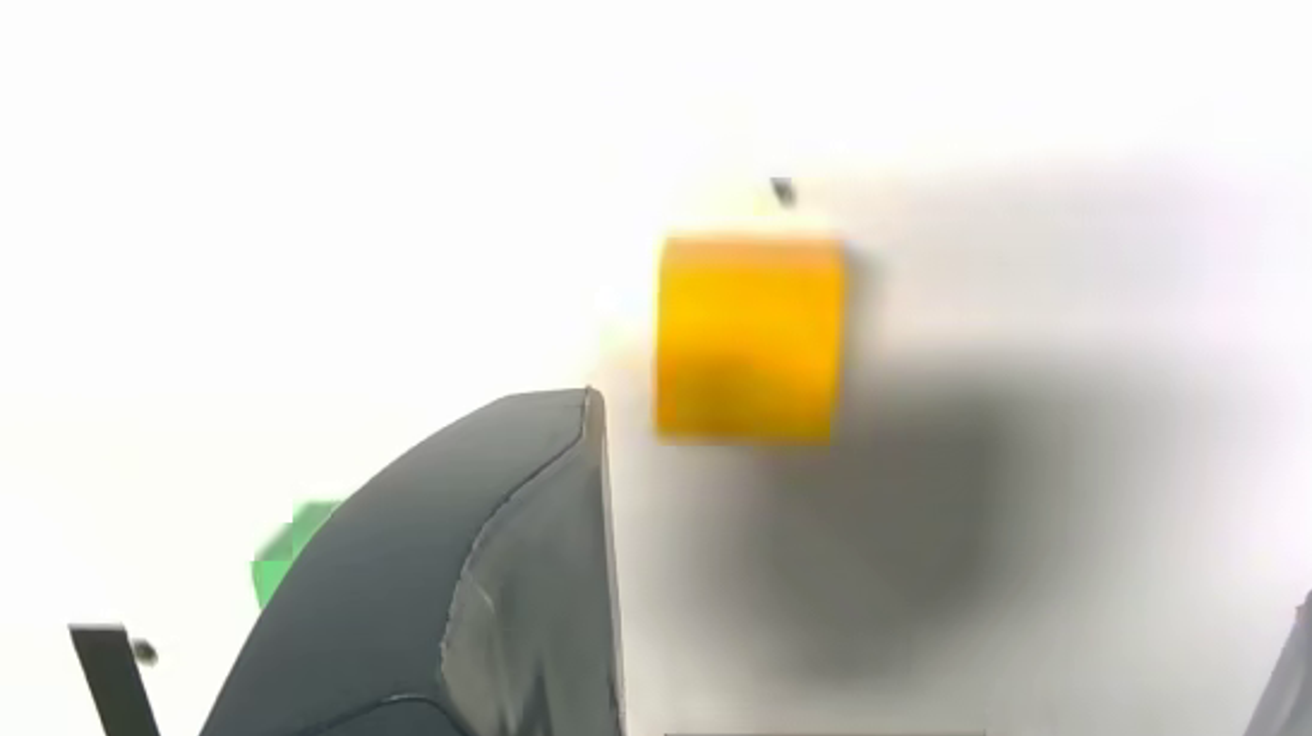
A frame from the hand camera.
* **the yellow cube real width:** 3.9 cm.
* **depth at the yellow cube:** 20.0 cm.
